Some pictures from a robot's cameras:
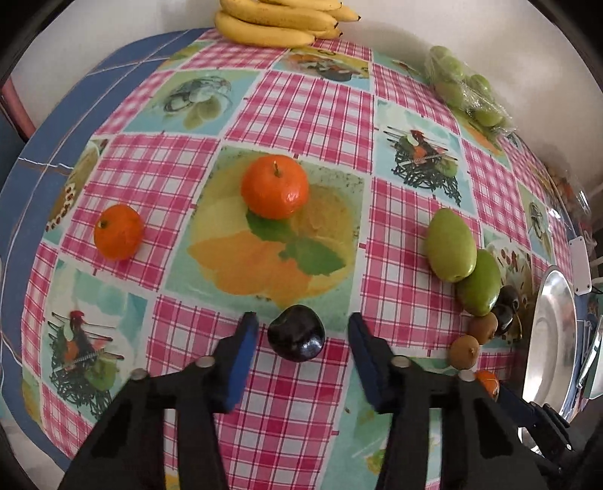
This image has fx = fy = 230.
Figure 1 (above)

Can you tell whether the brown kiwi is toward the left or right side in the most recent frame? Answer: right
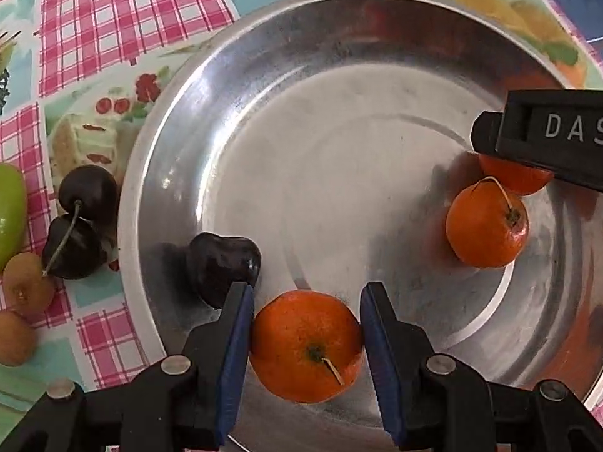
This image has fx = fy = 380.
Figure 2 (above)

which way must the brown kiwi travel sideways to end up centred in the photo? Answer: right
